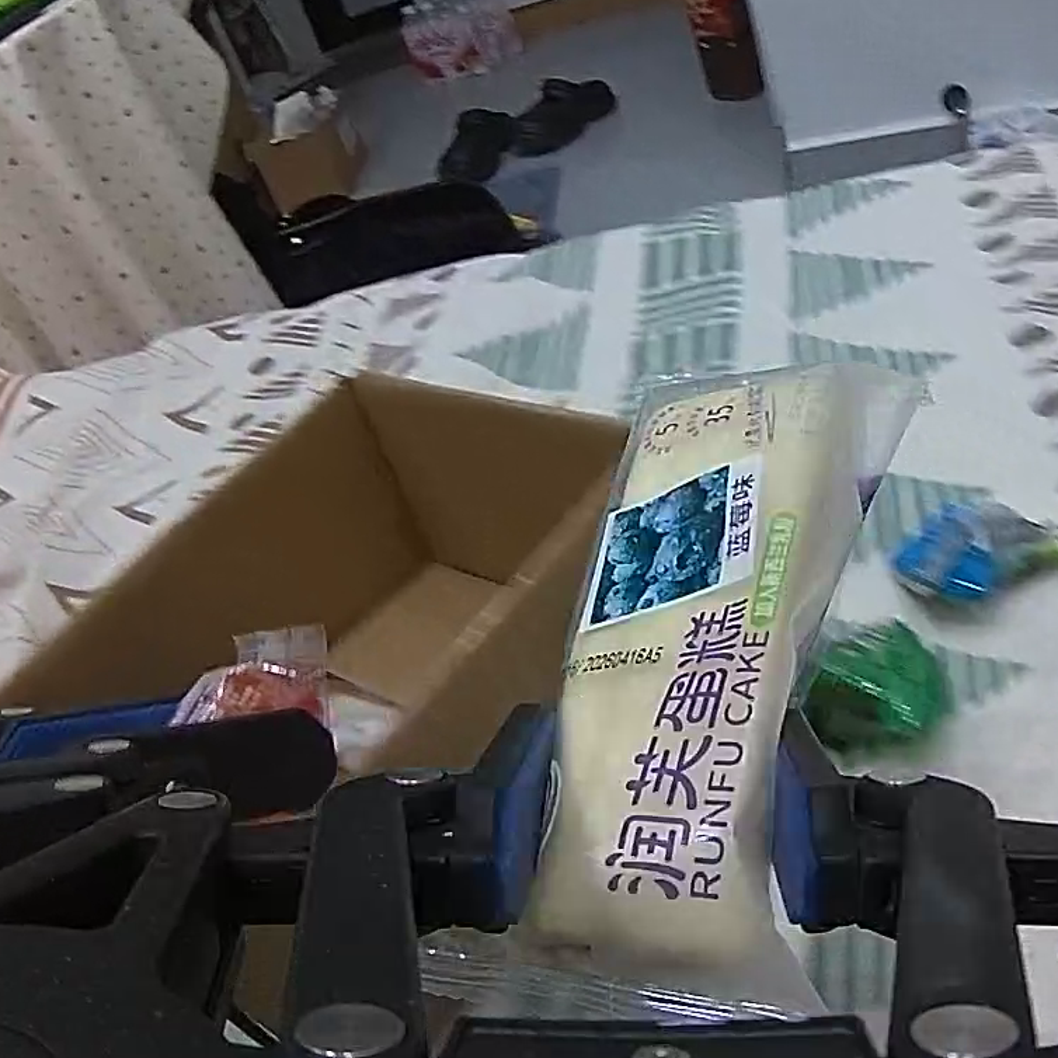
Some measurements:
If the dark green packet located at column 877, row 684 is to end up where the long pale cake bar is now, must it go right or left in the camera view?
Left
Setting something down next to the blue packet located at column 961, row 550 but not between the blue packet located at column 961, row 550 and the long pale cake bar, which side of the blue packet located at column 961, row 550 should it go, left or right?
Right
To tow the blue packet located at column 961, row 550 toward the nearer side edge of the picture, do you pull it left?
No
